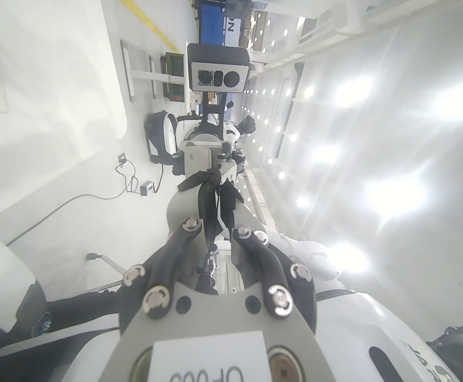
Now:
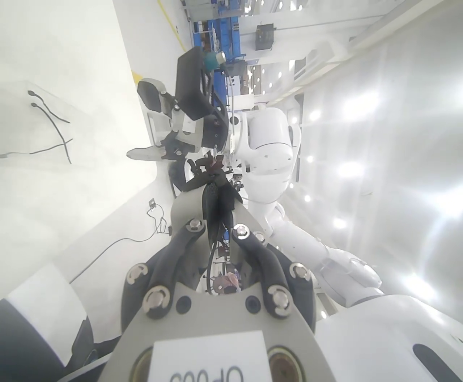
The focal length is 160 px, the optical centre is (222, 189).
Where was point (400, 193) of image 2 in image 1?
[360, 183]
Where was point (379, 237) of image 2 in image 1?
[332, 218]
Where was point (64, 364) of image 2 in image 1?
[6, 331]
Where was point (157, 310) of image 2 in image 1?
on the gripper
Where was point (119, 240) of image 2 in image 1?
[80, 196]
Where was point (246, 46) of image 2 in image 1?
out of view
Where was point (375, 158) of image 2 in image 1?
[350, 148]
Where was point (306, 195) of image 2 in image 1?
[281, 172]
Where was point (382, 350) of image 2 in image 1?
[342, 350]
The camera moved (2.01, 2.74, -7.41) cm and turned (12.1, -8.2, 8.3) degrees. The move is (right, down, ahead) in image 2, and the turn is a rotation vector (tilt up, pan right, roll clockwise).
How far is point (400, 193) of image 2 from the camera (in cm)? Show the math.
Match in image 1: (360, 183)
Lens distortion: small
Without the rotation = (360, 183) rotated by (-12.1, 8.2, -8.3) degrees = (406, 194)
Parallax in x = 406 − 400 = 6 px, too small to triangulate
Depth by eye ≈ 349.8 cm
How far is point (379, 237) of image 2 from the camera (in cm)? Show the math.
Match in image 1: (332, 218)
Lens distortion: small
Without the rotation = (332, 218) rotated by (-12.1, 8.2, -8.3) degrees = (384, 239)
Parallax in x = 384 − 379 = 5 px, too small to triangulate
Depth by eye ≈ 391.9 cm
